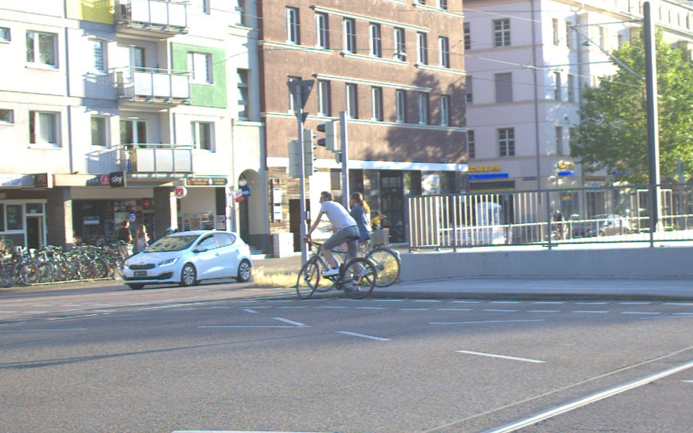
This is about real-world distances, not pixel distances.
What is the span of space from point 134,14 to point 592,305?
3879cm

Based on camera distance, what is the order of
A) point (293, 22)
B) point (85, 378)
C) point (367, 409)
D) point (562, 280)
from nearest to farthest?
point (367, 409), point (85, 378), point (562, 280), point (293, 22)

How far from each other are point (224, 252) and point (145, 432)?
2993 centimetres

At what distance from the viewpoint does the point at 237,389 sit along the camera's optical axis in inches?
517

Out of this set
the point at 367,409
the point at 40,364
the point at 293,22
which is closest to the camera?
the point at 367,409

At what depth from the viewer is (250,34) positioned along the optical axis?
6603 cm

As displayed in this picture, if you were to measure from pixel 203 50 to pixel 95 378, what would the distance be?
49381mm

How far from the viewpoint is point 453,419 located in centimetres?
1120

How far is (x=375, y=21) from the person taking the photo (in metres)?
75.1

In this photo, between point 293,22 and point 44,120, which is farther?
point 293,22

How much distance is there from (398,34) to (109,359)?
205 feet

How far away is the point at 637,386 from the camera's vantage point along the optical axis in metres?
13.1

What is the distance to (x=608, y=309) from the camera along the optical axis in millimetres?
21630

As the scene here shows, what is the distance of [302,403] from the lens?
39.9ft

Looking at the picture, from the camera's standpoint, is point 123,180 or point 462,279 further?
point 123,180

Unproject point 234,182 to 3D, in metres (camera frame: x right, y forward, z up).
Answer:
(-4.69, 64.82, 1.40)

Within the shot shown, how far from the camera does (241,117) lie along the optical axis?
212 ft

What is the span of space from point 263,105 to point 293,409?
183ft

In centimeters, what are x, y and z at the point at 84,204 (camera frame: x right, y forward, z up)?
(-949, 5626, 41)

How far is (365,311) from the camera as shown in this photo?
22.4m

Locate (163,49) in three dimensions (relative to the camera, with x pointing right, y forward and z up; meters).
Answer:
(-7.20, 61.27, 6.55)

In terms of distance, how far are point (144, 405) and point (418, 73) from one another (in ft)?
222

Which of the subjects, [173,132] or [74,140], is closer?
[74,140]
